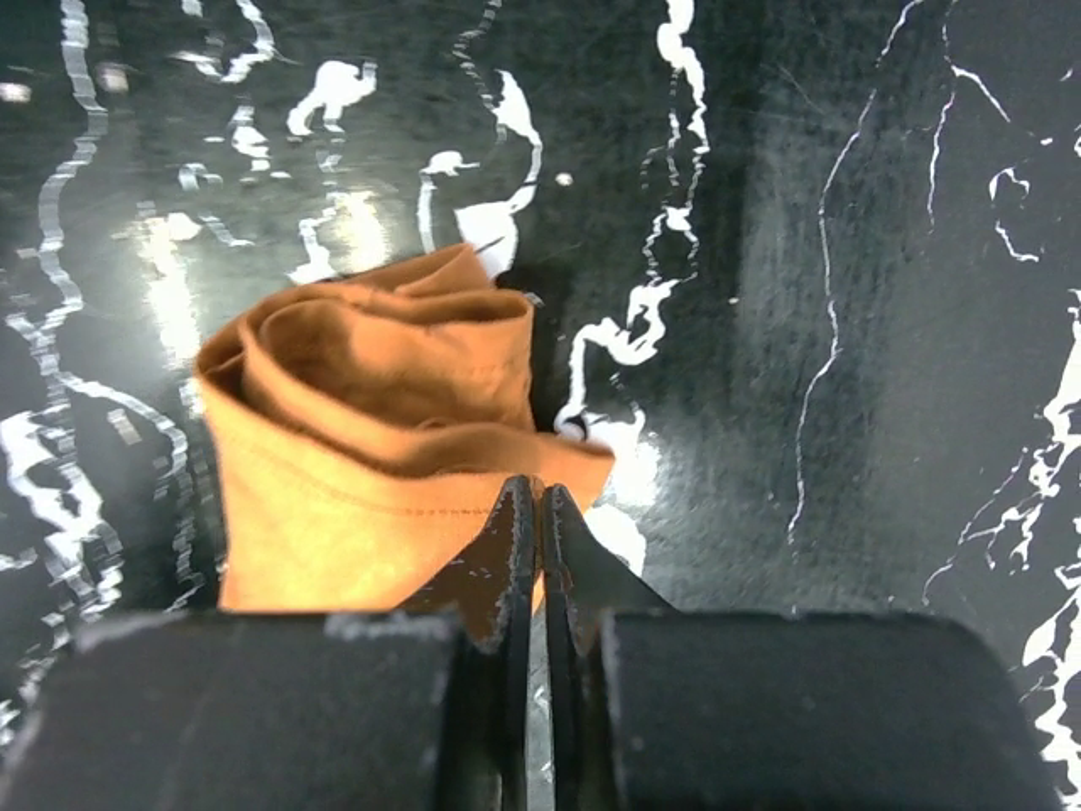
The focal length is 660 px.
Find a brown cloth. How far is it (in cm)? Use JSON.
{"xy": [369, 414], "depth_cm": 14.4}
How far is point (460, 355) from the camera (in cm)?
15.0
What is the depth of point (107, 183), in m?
0.166
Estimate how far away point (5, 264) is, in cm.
17.7
